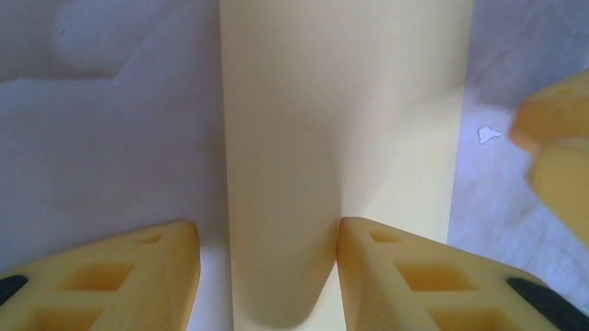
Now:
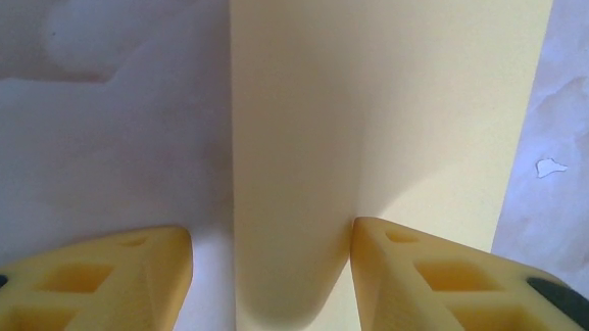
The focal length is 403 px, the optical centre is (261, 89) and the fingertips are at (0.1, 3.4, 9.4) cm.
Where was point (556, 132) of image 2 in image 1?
[490, 101]
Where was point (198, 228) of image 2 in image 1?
[202, 219]
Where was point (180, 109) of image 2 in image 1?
[181, 101]
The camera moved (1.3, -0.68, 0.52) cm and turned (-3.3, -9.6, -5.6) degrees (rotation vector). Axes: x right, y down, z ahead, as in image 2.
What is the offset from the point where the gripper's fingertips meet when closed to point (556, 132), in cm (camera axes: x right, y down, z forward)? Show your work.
Match in image 1: (490, 101)
Lens distortion: small
With the camera's turn undone = (490, 101) rotated by (3.3, 9.6, 5.6) degrees = (588, 106)
Parallax in x = 588 − 556 = 32 px
Pixels from centre = 588 − 261 = 327 px
Depth = (focal length × move right − pixels from centre × move ahead) ÷ parallax = (403 × 1.3 − 327 × 0.52) ÷ 32 = (523.9 − 170.04) ÷ 32 = 353.86 ÷ 32 = 11.1 cm
Right of the camera = (x − centre x) × depth ÷ focal length = (556 − 261) × 11.1 ÷ 403 = 8.1 cm
Down from the camera = (y − centre y) × depth ÷ focal length = (132 − 89) × 11.1 ÷ 403 = 1.2 cm
Offset = (right, down, depth) − fingertips = (8.1, 1.2, 11.1) − (0.1, 3.4, 9.4) = (8.0, -2.2, 1.7) cm
Would closing now pinch that exact spot? no
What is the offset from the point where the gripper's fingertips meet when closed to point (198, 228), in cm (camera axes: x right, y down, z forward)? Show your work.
Match in image 1: (202, 219)
Lens distortion: small
With the camera's turn undone = (202, 219) rotated by (3.3, 9.6, 5.6) degrees = (259, 189)
Parallax in x = 259 − 198 = 61 px
Pixels from centre = 259 − 261 = -2 px
Depth = (focal length × move right − pixels from centre × move ahead) ÷ parallax = (403 × 1.3 − (-2) × 0.52) ÷ 61 = (523.9 − (-1.04)) ÷ 61 = 524.94 ÷ 61 = 8.6 cm
Right of the camera = (x − centre x) × depth ÷ focal length = (198 − 261) × 8.6 ÷ 403 = -1.3 cm
Down from the camera = (y − centre y) × depth ÷ focal length = (228 − 89) × 8.6 ÷ 403 = 3.0 cm
Offset = (right, down, depth) − fingertips = (-1.3, 3.0, 8.6) − (0.1, 3.4, 9.4) = (-1.4, -0.4, -0.8) cm
Would closing now pinch that exact spot? yes
